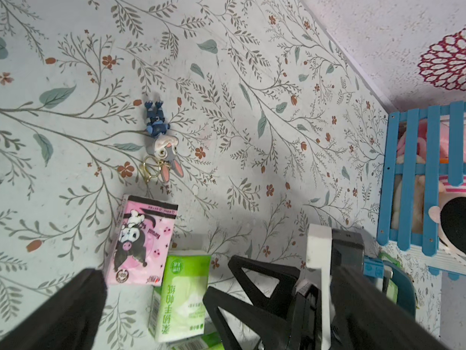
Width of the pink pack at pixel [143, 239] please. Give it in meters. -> Approx. 0.054m.
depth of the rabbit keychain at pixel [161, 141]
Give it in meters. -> Approx. 0.260m.
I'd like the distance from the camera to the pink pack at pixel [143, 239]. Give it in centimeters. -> Approx. 24.0cm.
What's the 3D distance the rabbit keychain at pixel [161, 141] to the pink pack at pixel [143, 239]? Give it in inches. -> Approx. 3.5in.
